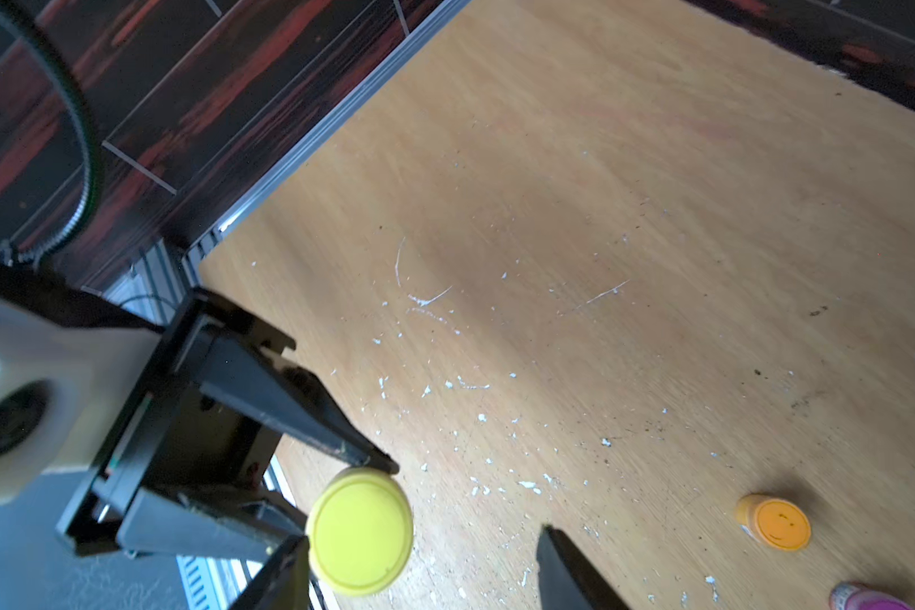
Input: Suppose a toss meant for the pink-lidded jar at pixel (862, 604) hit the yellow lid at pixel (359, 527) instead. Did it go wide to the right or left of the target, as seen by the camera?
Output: left
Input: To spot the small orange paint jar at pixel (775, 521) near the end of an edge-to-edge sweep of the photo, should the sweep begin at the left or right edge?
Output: left
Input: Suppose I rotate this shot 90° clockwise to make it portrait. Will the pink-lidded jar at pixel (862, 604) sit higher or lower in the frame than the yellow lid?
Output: lower
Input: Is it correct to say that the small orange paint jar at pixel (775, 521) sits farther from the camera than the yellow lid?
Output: yes
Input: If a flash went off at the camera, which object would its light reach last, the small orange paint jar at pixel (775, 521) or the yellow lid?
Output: the small orange paint jar
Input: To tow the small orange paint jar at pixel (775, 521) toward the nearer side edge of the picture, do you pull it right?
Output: yes
